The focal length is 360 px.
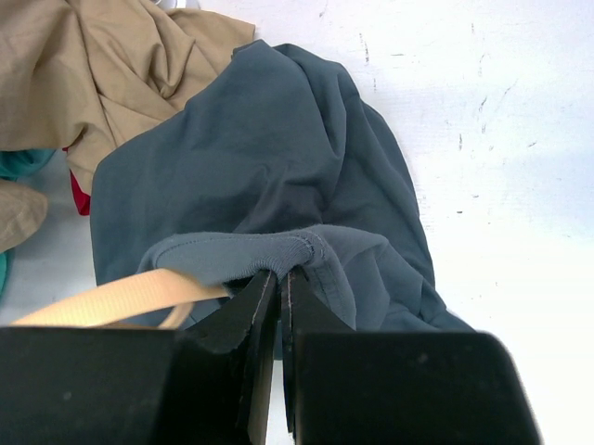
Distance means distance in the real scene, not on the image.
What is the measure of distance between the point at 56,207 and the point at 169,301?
0.39m

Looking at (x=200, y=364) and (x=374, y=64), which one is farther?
(x=374, y=64)

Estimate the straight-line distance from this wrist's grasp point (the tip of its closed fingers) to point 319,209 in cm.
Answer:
20.1

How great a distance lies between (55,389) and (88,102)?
1.324 ft

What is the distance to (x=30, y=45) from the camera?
32.4 centimetres

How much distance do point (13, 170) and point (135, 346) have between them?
519mm

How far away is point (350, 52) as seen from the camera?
0.39 meters

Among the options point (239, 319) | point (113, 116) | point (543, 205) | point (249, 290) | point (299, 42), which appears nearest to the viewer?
point (239, 319)

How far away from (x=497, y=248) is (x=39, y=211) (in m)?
0.43

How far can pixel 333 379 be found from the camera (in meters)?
0.03

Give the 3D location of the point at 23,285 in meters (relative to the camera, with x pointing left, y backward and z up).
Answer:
(0.335, -0.440, -0.070)

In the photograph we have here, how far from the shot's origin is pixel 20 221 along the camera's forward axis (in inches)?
12.61

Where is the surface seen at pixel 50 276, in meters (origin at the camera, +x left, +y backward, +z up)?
(0.297, -0.433, -0.059)

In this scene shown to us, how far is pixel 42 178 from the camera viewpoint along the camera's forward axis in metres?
0.45

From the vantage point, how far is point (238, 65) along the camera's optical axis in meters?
0.33

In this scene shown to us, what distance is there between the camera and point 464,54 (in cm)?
36.2

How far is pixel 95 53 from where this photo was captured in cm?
36.3

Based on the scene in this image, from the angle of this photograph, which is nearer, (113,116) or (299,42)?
(113,116)

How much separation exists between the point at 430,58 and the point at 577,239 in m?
0.22

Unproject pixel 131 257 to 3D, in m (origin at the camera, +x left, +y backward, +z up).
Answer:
(0.175, -0.381, -0.031)

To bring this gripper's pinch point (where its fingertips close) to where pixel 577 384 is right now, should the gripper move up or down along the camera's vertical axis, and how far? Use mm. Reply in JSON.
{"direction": "down", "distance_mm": 121}

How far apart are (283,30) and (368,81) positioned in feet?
0.38

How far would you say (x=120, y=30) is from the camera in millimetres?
349

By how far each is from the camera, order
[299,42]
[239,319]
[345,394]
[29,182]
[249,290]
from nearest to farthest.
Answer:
[345,394]
[239,319]
[249,290]
[299,42]
[29,182]

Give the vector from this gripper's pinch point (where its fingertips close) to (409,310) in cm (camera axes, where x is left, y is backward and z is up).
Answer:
(-10.6, -17.3, -5.7)

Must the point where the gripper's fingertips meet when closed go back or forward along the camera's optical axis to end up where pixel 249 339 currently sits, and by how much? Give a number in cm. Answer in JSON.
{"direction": "back", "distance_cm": 7.5}

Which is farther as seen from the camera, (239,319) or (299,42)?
(299,42)
